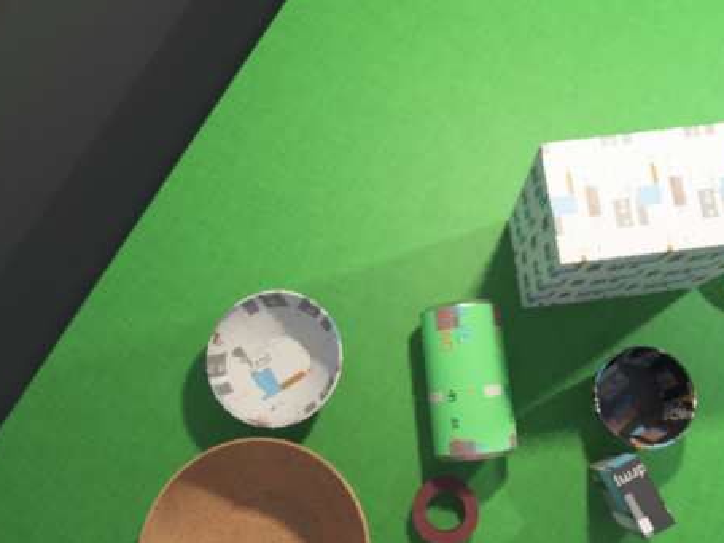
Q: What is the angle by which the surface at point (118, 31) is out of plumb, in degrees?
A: 0 deg
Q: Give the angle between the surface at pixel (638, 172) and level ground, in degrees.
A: 0 deg
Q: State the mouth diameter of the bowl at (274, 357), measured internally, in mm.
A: 104 mm
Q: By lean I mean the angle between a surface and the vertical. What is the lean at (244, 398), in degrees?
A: 32 deg
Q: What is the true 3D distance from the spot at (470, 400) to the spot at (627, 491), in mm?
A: 131 mm
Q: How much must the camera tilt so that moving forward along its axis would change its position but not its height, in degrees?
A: 78 deg
